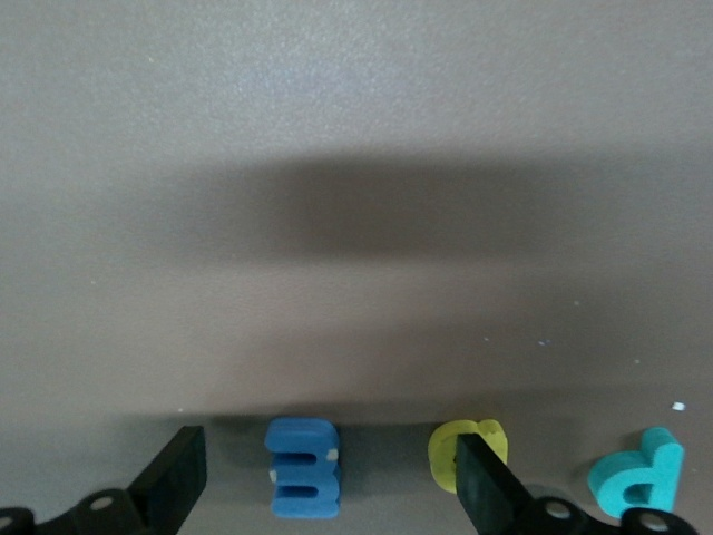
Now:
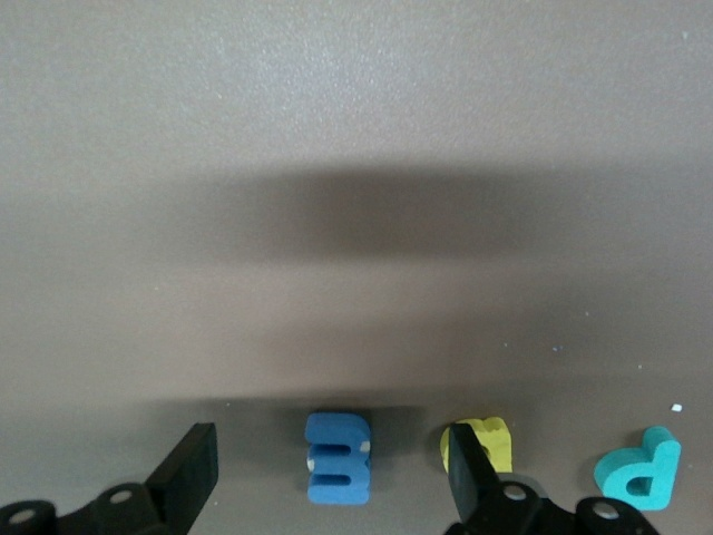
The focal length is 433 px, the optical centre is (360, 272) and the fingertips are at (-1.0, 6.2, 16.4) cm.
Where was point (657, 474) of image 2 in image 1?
[658, 480]
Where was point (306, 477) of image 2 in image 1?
[270, 489]
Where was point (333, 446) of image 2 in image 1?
[296, 454]
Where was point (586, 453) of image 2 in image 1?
[579, 457]
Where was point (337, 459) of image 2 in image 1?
[301, 469]
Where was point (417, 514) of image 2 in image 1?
[394, 527]
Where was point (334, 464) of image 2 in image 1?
[299, 474]
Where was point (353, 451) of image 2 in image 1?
[319, 460]
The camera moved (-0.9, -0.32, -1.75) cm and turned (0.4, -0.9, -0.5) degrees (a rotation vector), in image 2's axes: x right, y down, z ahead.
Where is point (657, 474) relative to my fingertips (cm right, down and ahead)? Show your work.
Same point in image 1: (658, 480)
Lens distortion: small
Corrected for the turn = (658, 480) rotated by (-0.4, 0.9, 0.5) degrees = (667, 489)
Parallax in y = 489 - 474 = 15 px
Pixels from centre = 489 - 272 = 217 px
Depth = (focal length · move down - pixels from centre · move ahead) / parallax = (433 · (-0.32) - 217 · (-1.75)) / 15 = (-138.56 - (-379.75)) / 15 = 241.19 / 15 = 16.1 cm
Right of the camera ≈ 11.2 cm
Down from the camera ≈ 7.6 cm
From the fingertips = (right, down, depth) - fingertips = (11.2, 7.6, 16.1) - (-1.0, 6.2, 16.4) = (12.2, 1.4, -0.3) cm
Is that point where the fingertips would close? no
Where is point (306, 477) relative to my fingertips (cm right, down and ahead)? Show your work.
Same point in image 1: (270, 489)
Lens distortion: small
Corrected for the turn = (270, 489) rotated by (-0.4, 0.9, 0.5) degrees = (275, 491)
Parallax in x = 275 - 306 = -31 px
Pixels from centre = 275 - 360 = -85 px
Depth = (focal length · move right - pixels from centre · move ahead) / parallax = (433 · (-0.9) - (-85) · (-1.75)) / (-31) = (-389.7 - 148.75) / (-31) = -538.45 / (-31) = 17.4 cm
Right of the camera = (x - centre x) · depth / focal length = (306 - 360) · 17.4 / 433 = -2.2 cm
Down from the camera = (y - centre y) · depth / focal length = (477 - 272) · 17.4 / 433 = 8.2 cm
From the fingertips = (right, down, depth) - fingertips = (-2.2, 8.2, 17.4) - (-1.0, 6.2, 16.4) = (-1.2, 2.0, 1.0) cm
Is that point where the fingertips would close? no
